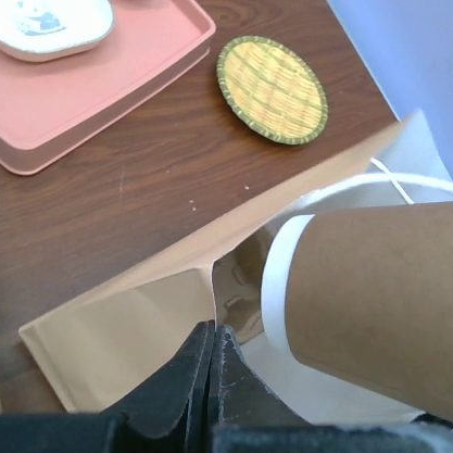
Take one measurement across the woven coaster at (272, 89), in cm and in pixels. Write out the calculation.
Real size: about 18.1 cm
Edge pixels: (225, 44), (318, 136)
Size in the image = sqrt((318 - 225)^2 + (136 - 44)^2) = 131 px
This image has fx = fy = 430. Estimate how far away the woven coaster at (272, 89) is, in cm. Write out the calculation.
Depth = focal length * real size / size in the image = 430 * 18.1 / 131 = 59.4 cm
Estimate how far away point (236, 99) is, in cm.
56.6
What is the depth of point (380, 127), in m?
0.72
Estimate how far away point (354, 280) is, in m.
0.14
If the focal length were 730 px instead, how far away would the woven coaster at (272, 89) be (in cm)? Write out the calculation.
Depth = focal length * real size / size in the image = 730 * 18.1 / 131 = 100.9 cm
